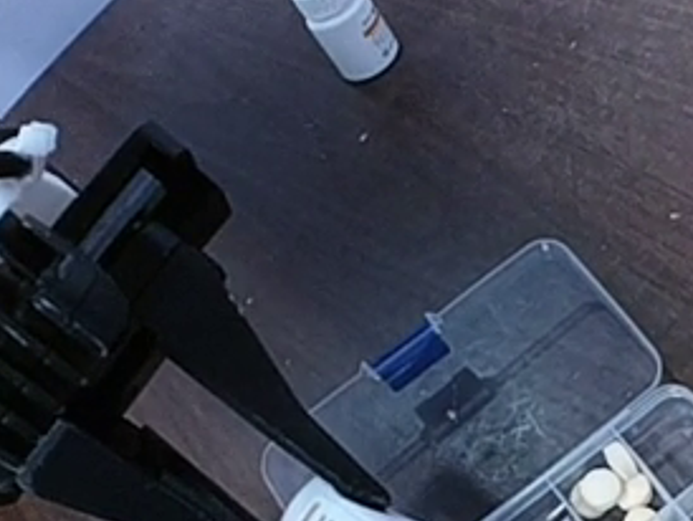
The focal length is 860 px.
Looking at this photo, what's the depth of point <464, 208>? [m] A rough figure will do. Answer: approximately 0.35 metres
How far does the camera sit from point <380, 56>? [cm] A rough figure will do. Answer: approximately 42 centimetres
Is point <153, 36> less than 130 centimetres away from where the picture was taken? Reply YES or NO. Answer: YES
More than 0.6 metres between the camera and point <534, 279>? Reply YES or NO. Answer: NO
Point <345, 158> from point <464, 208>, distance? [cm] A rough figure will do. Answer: approximately 8 centimetres
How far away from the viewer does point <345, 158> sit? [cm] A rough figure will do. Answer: approximately 40 centimetres
